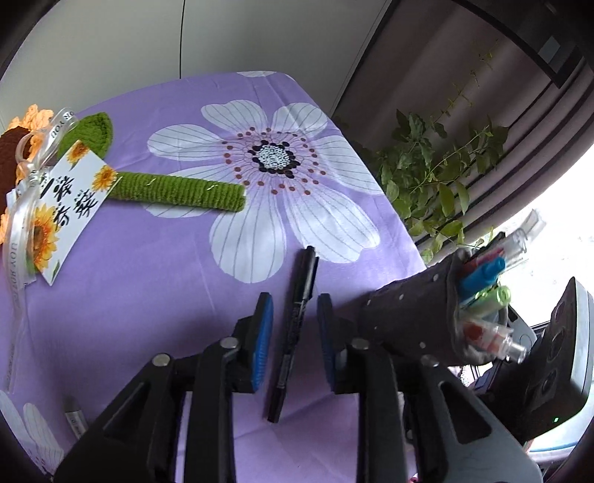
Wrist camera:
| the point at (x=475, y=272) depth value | 84mm. |
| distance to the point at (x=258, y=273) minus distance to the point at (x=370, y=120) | -519mm. |
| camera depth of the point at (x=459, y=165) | 433mm. |
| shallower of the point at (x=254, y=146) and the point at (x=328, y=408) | The point at (x=328, y=408). |
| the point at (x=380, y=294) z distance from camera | 161mm. |
